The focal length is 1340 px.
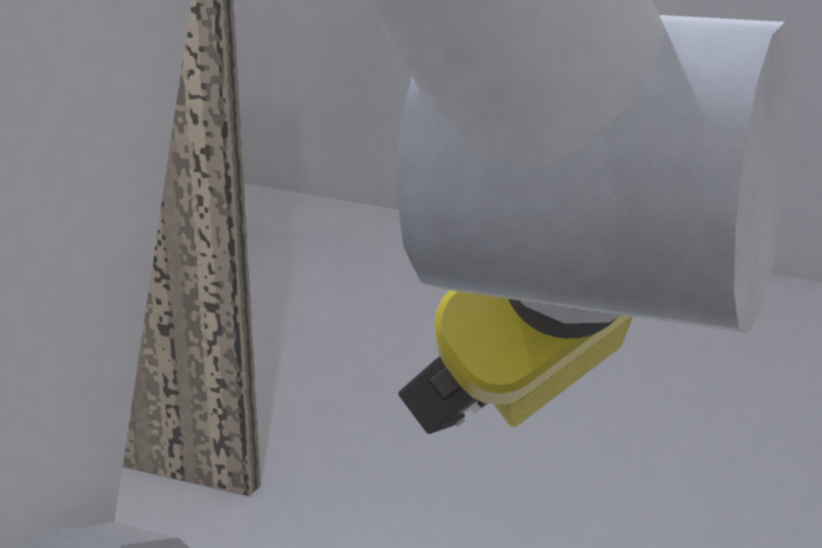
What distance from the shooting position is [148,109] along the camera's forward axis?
248 millimetres

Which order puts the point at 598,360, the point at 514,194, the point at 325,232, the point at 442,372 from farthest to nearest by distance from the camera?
the point at 325,232
the point at 598,360
the point at 442,372
the point at 514,194

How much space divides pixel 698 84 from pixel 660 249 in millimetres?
42

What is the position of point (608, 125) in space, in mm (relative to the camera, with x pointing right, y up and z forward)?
(49, 37, 333)

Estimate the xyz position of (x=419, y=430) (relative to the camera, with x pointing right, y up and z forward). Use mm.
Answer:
(17, -322, 2766)

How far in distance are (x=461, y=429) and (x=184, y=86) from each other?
0.941m

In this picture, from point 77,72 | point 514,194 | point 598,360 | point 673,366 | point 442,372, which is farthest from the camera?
point 673,366

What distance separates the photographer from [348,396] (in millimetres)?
2921

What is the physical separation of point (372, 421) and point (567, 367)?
222.8cm

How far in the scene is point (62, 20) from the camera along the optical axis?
23.2 centimetres

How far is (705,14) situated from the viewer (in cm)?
350.2

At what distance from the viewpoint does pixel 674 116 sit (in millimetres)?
328

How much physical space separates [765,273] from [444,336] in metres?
0.155

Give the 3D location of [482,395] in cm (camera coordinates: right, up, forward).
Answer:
(2.7, -4.6, 51.4)

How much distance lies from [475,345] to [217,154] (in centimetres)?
184.0

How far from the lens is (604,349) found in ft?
2.111

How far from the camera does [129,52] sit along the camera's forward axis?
0.242 meters

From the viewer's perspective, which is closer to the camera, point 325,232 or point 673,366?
point 673,366

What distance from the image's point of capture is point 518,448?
2.686 meters

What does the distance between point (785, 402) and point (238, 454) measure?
1.188 m

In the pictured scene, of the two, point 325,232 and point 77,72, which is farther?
point 325,232

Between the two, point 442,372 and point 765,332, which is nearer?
point 442,372

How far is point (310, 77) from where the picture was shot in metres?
4.234
